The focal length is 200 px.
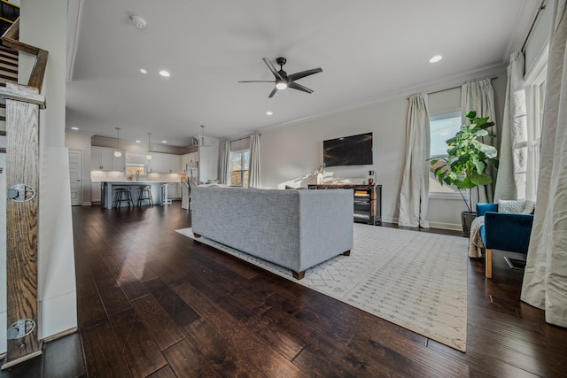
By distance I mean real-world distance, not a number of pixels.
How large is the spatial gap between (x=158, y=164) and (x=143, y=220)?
224 inches

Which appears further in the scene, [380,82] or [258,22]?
[380,82]

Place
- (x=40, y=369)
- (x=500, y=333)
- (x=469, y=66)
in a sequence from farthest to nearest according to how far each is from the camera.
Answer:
(x=469, y=66) > (x=500, y=333) > (x=40, y=369)

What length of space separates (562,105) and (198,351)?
2396mm

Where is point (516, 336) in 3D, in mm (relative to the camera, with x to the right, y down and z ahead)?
(1184, 753, 1014)

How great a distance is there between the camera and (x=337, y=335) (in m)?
1.00

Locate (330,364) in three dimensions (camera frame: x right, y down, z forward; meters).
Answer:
(0.20, 0.74, 0.84)

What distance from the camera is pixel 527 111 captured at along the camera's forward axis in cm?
251

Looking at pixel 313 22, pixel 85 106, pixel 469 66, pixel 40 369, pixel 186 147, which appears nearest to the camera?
pixel 40 369

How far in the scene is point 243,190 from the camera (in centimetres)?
203

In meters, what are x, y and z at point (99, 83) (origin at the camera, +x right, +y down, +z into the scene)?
(-3.42, -1.96, 3.71)

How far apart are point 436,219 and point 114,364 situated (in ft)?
15.0

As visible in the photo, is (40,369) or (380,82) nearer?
(40,369)

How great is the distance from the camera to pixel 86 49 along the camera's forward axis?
108 inches

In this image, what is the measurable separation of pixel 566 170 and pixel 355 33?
2.38 metres

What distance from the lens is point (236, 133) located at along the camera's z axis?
7262mm

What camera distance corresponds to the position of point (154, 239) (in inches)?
108

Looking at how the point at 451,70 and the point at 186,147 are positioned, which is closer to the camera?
the point at 451,70

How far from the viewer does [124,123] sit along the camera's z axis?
6098mm

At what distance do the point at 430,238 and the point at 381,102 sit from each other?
9.57ft

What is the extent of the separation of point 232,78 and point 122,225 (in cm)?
332

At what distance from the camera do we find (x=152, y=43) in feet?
8.72

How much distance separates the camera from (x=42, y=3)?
99 centimetres
